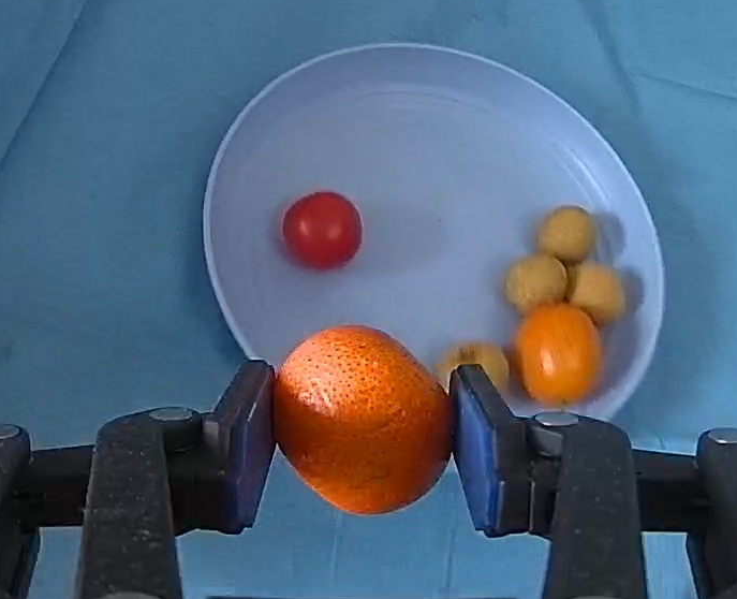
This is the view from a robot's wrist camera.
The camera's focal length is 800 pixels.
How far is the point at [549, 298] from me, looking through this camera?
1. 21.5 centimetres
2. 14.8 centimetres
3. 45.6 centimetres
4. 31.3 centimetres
4. 31.3 centimetres
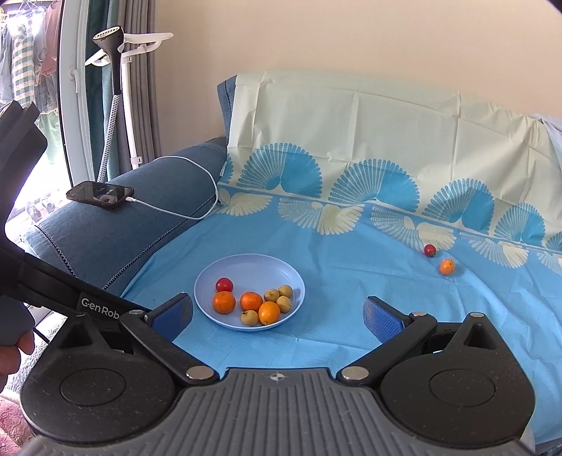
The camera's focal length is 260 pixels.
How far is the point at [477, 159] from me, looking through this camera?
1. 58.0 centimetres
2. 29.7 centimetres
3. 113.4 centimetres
1. 58.0 centimetres
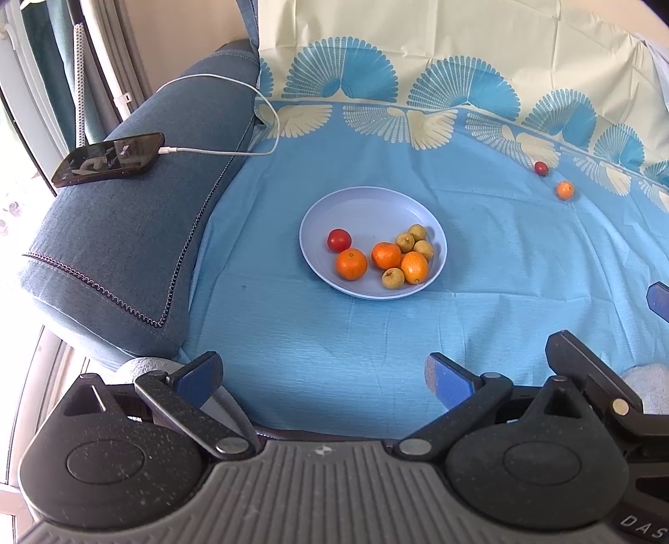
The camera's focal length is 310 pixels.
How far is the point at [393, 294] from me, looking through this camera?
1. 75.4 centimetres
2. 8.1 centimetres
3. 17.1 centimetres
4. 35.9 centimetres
4. 35.9 centimetres
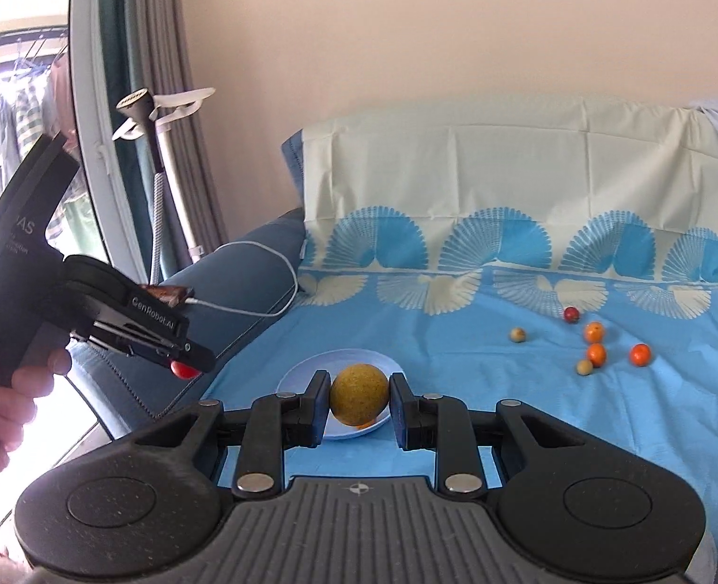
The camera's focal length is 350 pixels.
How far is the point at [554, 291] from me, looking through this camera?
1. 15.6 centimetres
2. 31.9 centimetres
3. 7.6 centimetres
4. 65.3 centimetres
4. 65.3 centimetres
